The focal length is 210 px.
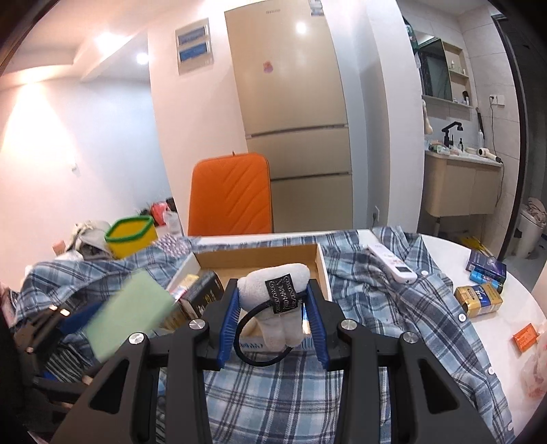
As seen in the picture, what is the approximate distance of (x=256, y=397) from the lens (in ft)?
0.562

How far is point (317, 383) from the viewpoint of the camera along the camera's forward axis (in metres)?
0.176

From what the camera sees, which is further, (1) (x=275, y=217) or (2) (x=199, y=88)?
(2) (x=199, y=88)

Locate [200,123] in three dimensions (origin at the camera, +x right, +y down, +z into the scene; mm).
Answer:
(-566, -836, 1416)

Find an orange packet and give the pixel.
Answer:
(525, 336)

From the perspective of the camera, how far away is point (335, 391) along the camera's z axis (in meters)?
0.164

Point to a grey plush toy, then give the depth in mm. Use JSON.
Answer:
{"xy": [274, 290], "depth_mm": 106}

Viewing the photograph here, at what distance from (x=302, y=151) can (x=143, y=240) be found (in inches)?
31.93

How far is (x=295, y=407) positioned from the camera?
155mm

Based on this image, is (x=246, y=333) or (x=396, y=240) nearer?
(x=246, y=333)

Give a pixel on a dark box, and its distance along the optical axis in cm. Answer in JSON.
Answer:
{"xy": [205, 292], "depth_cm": 25.1}

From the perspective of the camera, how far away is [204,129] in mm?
1438

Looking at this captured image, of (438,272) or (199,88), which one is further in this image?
(199,88)

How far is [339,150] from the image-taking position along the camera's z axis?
0.935 m

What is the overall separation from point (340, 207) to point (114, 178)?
278.0 centimetres

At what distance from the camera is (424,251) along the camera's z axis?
30.8 centimetres

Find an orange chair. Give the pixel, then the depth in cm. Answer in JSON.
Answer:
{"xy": [231, 198], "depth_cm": 68.2}

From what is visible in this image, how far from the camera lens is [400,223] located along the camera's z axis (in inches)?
44.77

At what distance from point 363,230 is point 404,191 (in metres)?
0.840

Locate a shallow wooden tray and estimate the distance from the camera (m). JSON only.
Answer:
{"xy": [323, 270], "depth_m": 0.290}

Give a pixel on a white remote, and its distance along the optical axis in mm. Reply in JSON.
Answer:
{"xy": [393, 263], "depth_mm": 287}

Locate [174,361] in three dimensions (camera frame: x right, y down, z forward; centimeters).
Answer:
(-3.2, 4.2, 5.3)

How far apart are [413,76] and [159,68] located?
188.9 cm
